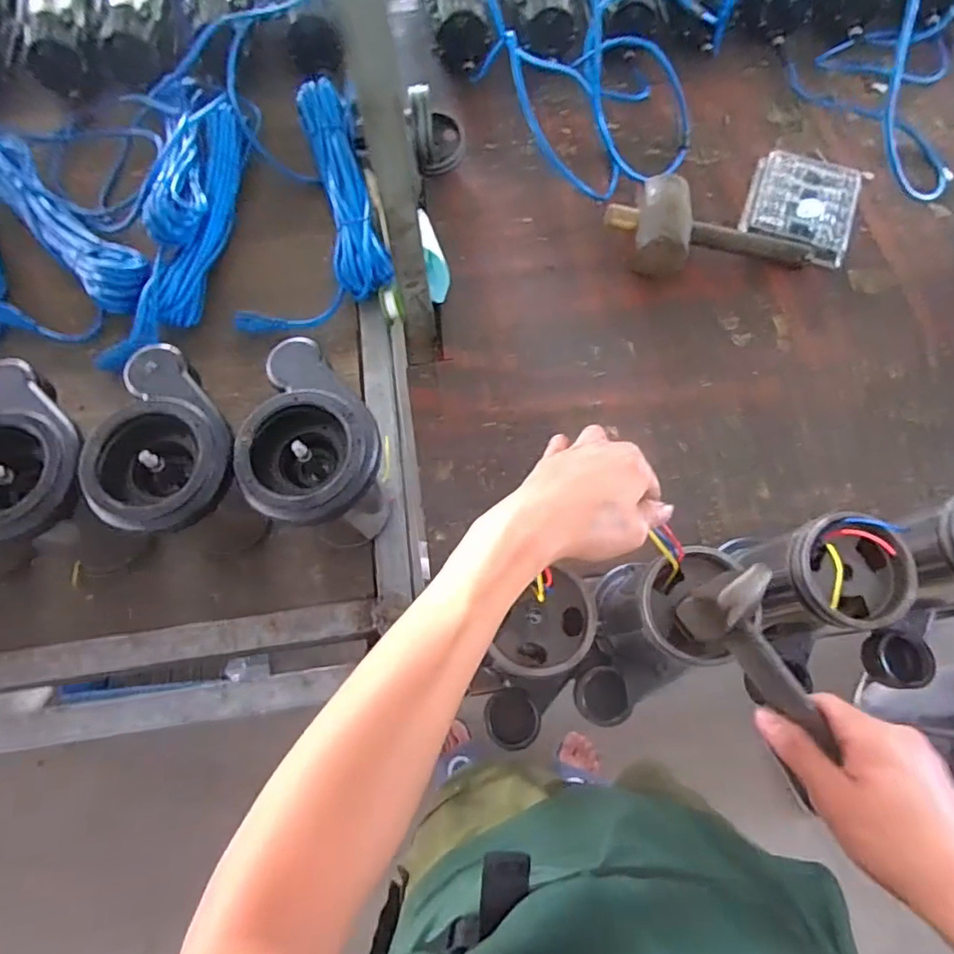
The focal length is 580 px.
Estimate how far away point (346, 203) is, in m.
0.764
